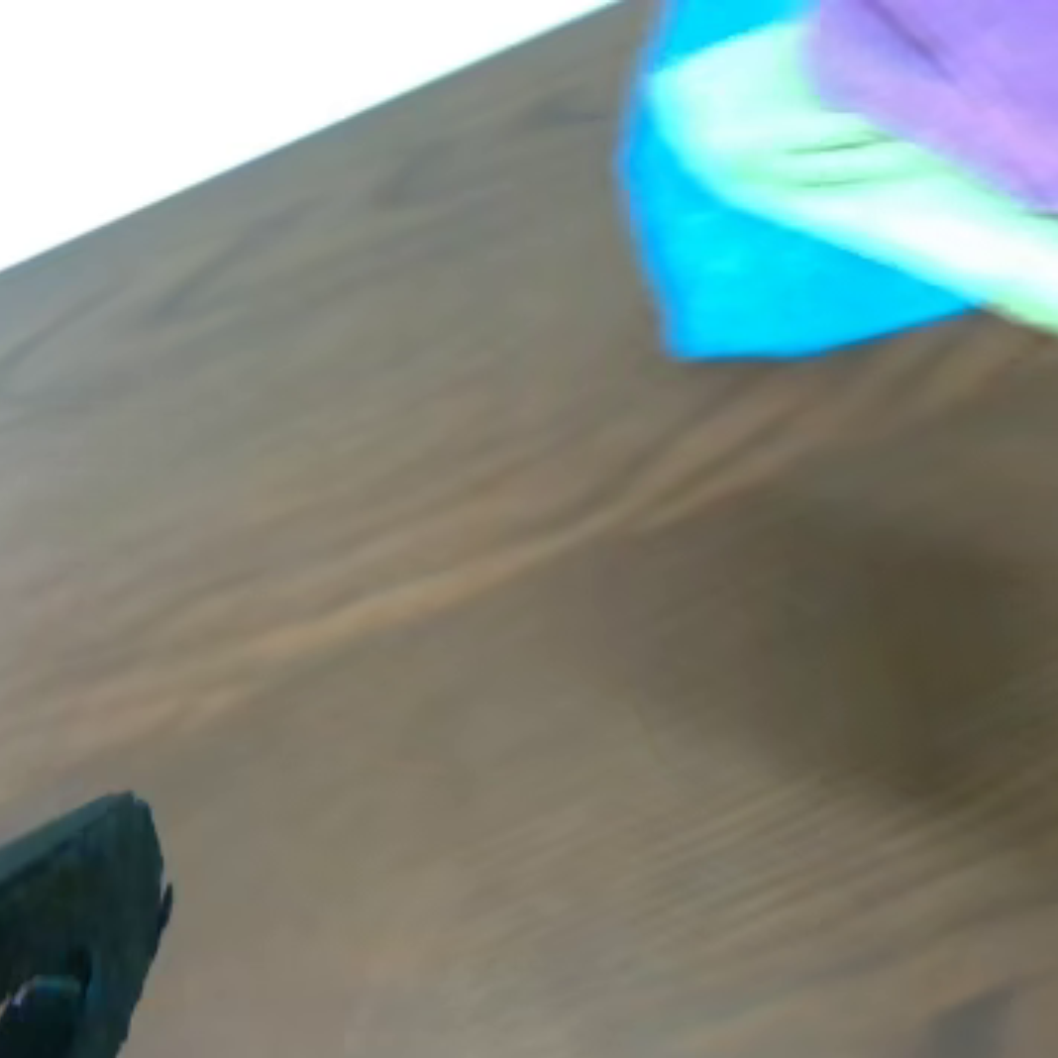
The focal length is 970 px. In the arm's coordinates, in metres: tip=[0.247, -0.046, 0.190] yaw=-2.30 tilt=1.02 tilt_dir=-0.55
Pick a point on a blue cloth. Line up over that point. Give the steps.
Blue cloth: pixel (771, 295)
Spot straight below the gripper: (825, 1049)
Gap right in the image ≈ 0.006 m (measured in the arm's xy plane; from this camera angle, the point appears left of the landing spot)
Gap up in the image ≈ 0.271 m
Image right, in the arm's axes = (cos(yaw), sin(yaw)) = (cos(-2.30), sin(-2.30)) = (-0.666, -0.746)
Image up, in the arm's axes = (-sin(yaw), cos(yaw)) = (0.746, -0.666)
Move = gap right · image right + gap up · image up = 0.006 · (-0.666, -0.746) + 0.271 · (0.746, -0.666) = (0.198, -0.185) m
Target = tip + move = (0.247, -0.046) + (0.198, -0.185) = (0.445, -0.231) m
Length of the move = √(0.198² + (-0.185)²) = 0.271 m
Already lined up (within 0.02 m)? 0.271 ≥ 0.02, so no
